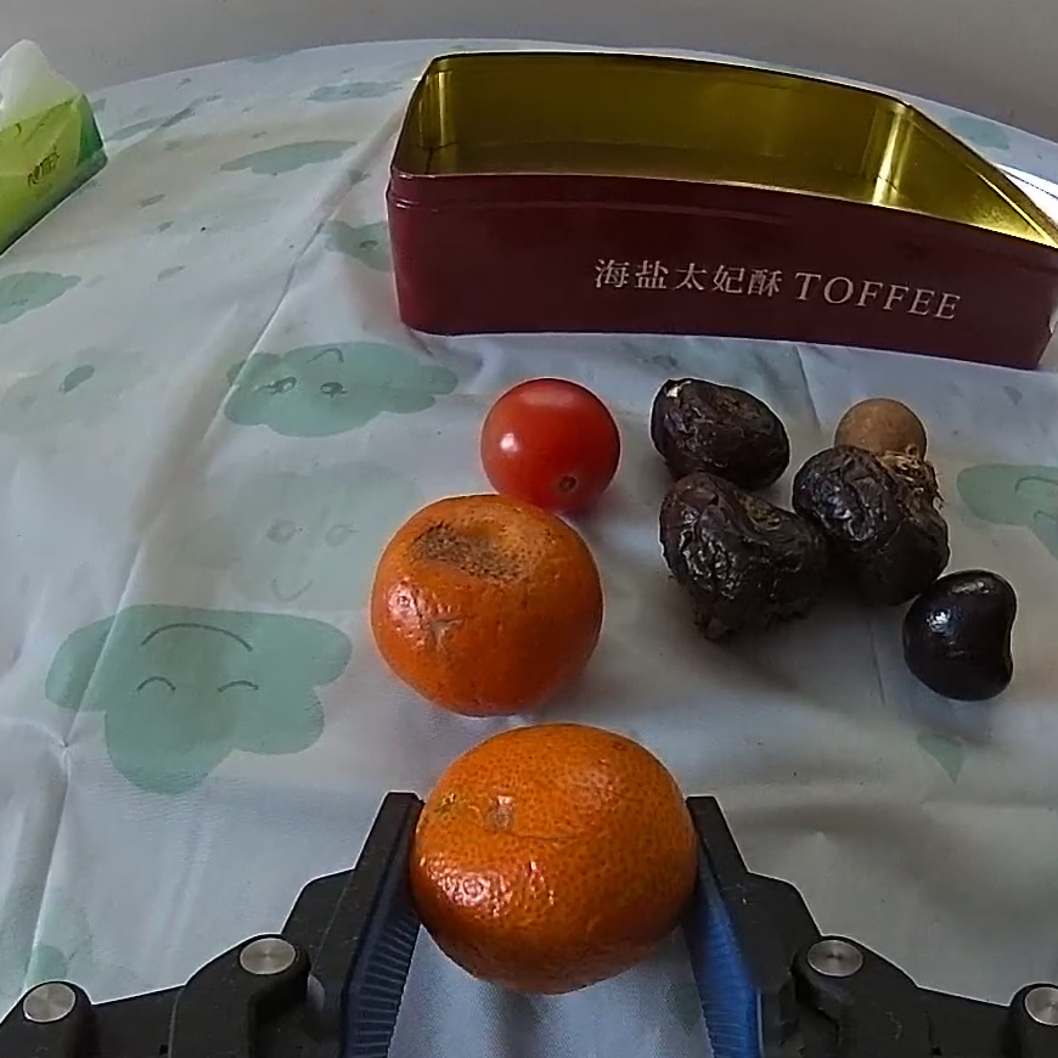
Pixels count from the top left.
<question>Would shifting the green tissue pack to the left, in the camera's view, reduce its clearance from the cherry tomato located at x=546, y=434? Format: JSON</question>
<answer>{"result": "no"}</answer>
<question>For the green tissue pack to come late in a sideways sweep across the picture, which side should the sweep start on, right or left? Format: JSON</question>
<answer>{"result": "right"}</answer>
